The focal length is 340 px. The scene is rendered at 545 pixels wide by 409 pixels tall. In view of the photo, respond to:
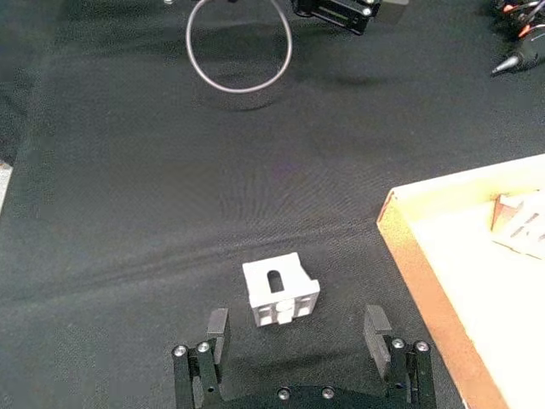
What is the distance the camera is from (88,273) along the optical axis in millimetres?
216

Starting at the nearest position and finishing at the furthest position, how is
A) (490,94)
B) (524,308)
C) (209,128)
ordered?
1. (524,308)
2. (209,128)
3. (490,94)

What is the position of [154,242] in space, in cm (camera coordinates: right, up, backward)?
(-8.0, -2.5, -22.8)

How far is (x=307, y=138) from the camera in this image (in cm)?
28.1

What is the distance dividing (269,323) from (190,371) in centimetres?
7.3

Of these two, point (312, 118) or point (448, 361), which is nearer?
point (448, 361)

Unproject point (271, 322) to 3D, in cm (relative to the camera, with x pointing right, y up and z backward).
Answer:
(0.0, -6.8, -19.4)

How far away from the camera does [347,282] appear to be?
0.212 m

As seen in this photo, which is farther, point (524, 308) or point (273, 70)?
point (273, 70)

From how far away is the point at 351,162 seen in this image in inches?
10.51

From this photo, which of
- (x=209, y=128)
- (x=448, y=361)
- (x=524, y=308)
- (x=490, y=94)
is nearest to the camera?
(x=448, y=361)

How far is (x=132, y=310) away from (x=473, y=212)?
0.789 feet

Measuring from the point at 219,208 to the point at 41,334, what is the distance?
131 mm

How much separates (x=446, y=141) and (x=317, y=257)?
0.160 metres

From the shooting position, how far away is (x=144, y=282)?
212 millimetres

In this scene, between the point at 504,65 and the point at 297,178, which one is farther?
the point at 504,65

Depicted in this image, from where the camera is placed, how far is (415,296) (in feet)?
0.663

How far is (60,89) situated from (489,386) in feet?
1.293

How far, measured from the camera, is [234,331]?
0.196 metres

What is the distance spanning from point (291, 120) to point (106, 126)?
161 millimetres

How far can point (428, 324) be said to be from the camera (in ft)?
0.634

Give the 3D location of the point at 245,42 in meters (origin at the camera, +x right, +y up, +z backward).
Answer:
(-0.028, 0.174, -0.357)

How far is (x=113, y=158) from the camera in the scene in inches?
10.63
